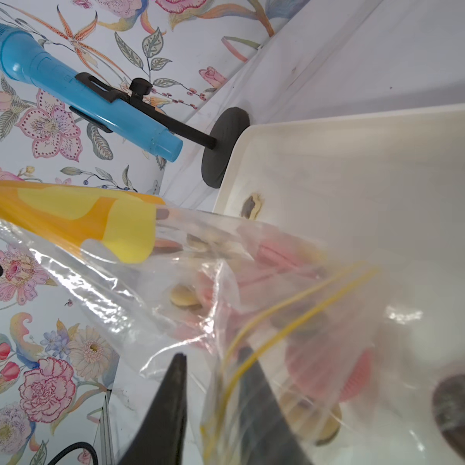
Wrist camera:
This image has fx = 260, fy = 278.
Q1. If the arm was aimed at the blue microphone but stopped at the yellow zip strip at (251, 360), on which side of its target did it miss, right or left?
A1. right

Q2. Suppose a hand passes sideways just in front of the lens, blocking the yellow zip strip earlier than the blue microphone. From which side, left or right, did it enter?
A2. right

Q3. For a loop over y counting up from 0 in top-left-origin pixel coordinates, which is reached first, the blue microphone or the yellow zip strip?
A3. the blue microphone

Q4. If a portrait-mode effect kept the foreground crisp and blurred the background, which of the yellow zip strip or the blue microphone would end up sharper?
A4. the yellow zip strip

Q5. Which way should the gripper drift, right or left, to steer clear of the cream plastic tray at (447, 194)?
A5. left

